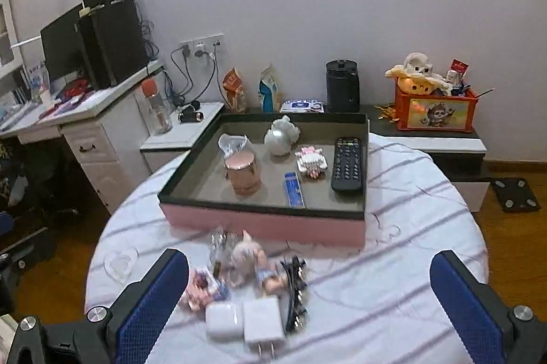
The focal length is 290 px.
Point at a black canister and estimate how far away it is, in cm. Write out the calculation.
Position in the image: (342, 79)
Endpoints: (326, 86), (359, 86)
Span in the image = 359 - 326 = 33 px
Real span ~ 13.7 cm
Distance from the camera = focal length * real span / span in the image = 290 * 13.7 / 33 = 120.4 cm
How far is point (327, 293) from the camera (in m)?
0.297
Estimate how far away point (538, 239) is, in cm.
103.4
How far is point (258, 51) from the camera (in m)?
1.238
